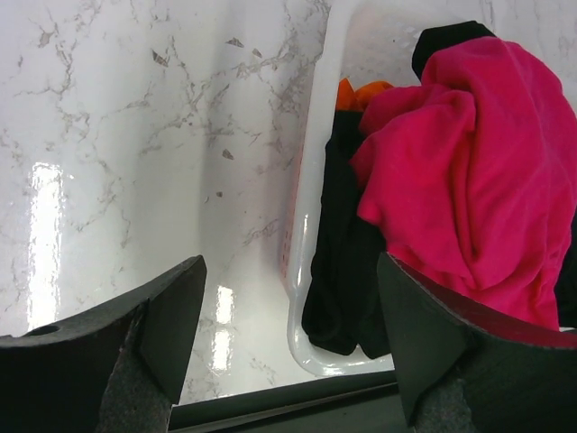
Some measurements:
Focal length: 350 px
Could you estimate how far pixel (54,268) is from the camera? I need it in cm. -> 24.7 cm
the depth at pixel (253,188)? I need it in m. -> 0.309 m
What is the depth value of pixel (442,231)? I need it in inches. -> 8.4 in
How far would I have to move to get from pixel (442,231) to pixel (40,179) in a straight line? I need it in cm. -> 26.6 cm
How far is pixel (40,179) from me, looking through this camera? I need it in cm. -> 23.7 cm
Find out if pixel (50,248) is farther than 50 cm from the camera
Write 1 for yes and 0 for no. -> 0
